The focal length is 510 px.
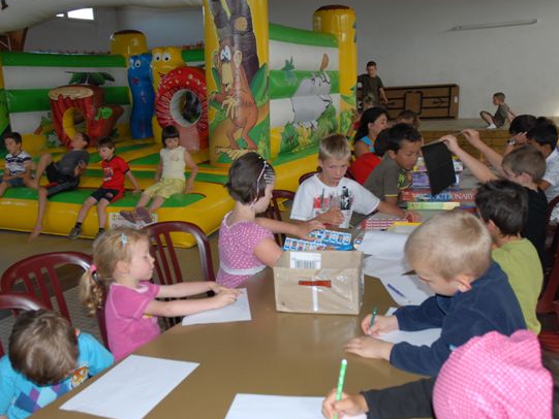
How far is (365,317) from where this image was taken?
1.60 m

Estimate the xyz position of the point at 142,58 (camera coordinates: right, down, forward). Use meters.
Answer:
(-2.12, -2.34, 7.85)

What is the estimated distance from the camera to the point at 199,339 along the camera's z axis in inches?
59.1

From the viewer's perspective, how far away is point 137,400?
1208 millimetres

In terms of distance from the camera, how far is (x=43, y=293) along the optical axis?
6.03ft

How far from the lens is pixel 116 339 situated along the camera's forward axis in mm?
1732

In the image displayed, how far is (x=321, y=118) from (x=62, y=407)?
673 centimetres

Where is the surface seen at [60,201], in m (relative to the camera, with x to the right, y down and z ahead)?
(-2.27, -0.08, 5.24)

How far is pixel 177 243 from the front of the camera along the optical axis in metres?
4.70

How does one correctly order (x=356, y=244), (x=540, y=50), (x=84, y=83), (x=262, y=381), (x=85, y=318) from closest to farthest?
(x=262, y=381) → (x=356, y=244) → (x=85, y=318) → (x=84, y=83) → (x=540, y=50)

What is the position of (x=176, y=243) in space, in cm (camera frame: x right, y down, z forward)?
(-96, 31, 472)

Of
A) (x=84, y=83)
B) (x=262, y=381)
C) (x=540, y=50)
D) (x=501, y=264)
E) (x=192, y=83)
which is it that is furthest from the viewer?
(x=540, y=50)

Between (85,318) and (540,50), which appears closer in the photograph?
(85,318)

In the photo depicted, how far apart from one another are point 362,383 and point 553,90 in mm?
13118

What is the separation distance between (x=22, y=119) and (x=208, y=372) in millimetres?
7383

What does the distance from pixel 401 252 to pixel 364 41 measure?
12.5 meters

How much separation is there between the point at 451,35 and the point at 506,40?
129cm

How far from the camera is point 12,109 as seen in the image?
24.0 ft

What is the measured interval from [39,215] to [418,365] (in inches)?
187

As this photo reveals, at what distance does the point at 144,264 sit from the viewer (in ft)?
5.49

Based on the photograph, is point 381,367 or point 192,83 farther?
point 192,83

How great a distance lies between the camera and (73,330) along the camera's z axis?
1410 mm

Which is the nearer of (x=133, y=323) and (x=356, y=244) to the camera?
(x=133, y=323)
